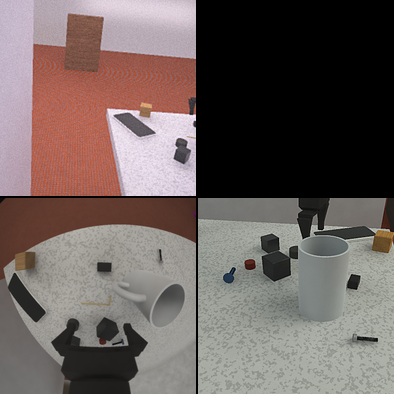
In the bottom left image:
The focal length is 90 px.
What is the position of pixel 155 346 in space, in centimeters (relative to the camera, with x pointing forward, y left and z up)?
(29.4, -26.5, -23.5)

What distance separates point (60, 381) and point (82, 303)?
0.902 meters

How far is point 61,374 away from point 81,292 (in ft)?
3.023

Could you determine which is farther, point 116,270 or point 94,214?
point 94,214

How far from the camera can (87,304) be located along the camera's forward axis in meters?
0.194

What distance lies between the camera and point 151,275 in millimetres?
109

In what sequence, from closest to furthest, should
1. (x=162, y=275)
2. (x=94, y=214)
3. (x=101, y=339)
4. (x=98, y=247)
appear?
(x=98, y=247)
(x=162, y=275)
(x=101, y=339)
(x=94, y=214)

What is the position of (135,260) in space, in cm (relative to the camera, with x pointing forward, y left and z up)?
(16.1, -7.7, 7.4)

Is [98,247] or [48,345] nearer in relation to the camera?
[98,247]

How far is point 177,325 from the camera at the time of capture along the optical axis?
0.254 m

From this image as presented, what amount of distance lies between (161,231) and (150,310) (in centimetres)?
20.3

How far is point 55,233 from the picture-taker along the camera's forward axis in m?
0.787

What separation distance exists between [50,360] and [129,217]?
5.702ft

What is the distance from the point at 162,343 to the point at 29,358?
0.772 m

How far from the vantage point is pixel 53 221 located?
716 mm

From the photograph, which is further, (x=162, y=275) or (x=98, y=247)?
(x=162, y=275)

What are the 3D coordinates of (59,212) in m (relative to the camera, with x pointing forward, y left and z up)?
(0.666, 0.497, 1.066)

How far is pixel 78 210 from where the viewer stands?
2.246 feet

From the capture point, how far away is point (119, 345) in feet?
0.850

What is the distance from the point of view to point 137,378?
0.465 metres

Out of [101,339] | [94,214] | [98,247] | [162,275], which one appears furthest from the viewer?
[94,214]

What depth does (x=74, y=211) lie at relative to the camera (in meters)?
0.686

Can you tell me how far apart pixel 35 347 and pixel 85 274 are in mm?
641
